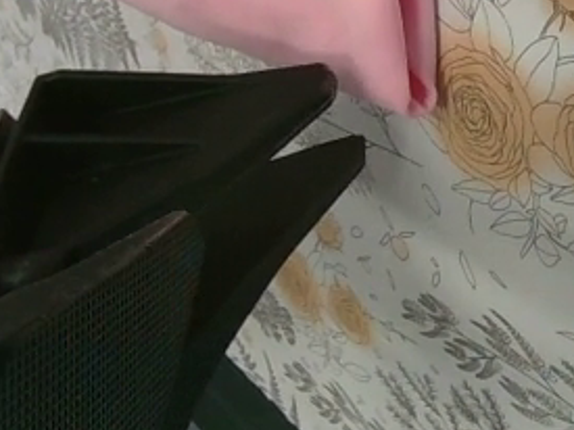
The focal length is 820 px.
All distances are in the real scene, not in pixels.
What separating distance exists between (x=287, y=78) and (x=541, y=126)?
0.232 ft

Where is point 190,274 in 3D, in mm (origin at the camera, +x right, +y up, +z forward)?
(-16, -10, 150)

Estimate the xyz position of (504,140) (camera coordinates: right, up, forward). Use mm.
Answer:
(58, 20, 215)

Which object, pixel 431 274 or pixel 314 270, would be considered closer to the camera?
pixel 431 274

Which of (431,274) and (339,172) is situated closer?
(339,172)

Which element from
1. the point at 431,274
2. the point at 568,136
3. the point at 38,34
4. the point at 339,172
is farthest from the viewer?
the point at 38,34

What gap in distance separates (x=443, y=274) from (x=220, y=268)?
7.5 cm

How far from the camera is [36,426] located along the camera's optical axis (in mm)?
99

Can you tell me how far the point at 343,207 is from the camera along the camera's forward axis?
12.11 inches

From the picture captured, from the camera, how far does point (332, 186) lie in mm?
243

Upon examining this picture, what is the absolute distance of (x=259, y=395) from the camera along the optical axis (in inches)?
18.91

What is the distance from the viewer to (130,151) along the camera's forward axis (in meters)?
0.223

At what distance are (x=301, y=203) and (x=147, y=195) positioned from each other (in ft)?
0.158

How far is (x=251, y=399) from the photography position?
1.624ft

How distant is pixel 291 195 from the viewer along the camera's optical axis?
0.246 meters

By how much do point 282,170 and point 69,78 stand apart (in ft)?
0.213

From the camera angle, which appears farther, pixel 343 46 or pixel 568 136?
pixel 343 46

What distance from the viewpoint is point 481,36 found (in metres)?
0.205

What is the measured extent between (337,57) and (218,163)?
51 millimetres

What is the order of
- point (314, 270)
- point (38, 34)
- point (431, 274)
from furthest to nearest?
point (38, 34) → point (314, 270) → point (431, 274)

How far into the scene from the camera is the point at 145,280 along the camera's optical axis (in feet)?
0.419

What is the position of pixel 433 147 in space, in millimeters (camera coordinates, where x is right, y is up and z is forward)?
(44, 20, 244)

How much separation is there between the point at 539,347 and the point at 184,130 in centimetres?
12.0
